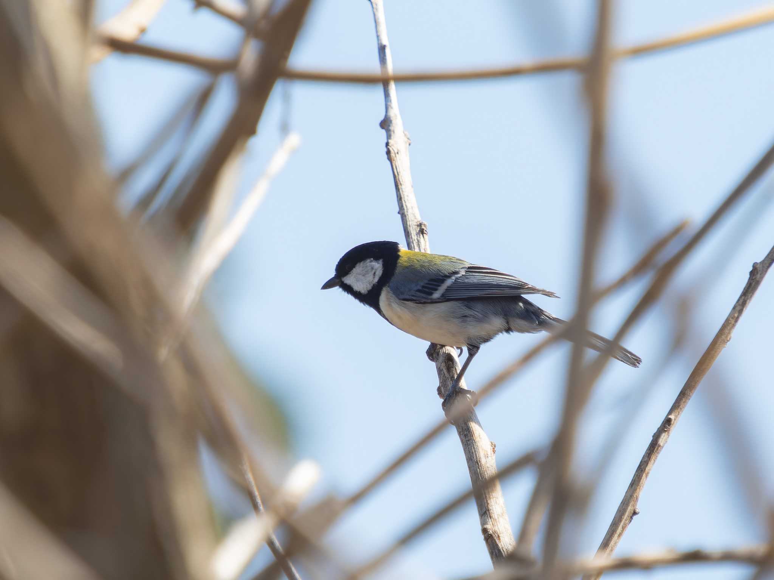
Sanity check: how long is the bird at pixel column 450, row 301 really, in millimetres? approx. 135 mm
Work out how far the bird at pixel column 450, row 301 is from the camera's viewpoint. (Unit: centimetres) approx. 44.6 cm
